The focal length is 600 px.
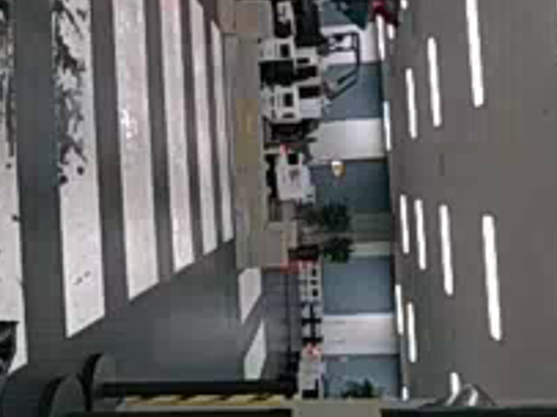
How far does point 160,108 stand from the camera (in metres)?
3.868

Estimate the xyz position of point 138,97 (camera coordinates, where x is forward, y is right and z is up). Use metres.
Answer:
(3.392, -0.818, 0.650)

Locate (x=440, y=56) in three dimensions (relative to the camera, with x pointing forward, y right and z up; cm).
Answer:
(801.3, 215.5, 205.0)

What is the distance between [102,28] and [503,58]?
3.841 metres

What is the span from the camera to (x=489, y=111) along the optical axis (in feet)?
19.585

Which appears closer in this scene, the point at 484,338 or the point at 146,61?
the point at 146,61

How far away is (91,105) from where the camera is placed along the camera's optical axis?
270.1 centimetres

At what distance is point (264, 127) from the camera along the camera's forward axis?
9330 millimetres

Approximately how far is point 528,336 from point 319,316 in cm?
823.5

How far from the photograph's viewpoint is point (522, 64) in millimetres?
4898

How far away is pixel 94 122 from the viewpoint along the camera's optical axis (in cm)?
274.4

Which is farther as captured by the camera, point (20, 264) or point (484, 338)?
point (484, 338)

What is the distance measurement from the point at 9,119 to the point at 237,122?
5.108m

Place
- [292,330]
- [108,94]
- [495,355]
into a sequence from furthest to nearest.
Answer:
1. [292,330]
2. [495,355]
3. [108,94]

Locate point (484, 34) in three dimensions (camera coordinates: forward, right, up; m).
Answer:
(5.880, 2.011, 1.718)

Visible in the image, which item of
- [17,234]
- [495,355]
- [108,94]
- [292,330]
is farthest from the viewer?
[292,330]

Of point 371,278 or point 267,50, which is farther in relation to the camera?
point 371,278

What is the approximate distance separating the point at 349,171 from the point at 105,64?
35.091 ft

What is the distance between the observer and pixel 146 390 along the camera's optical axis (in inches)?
102.86

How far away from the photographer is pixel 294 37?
9.608m

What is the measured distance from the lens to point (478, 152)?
649.9 centimetres

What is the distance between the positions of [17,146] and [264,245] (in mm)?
4700

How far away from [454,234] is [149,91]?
5558mm
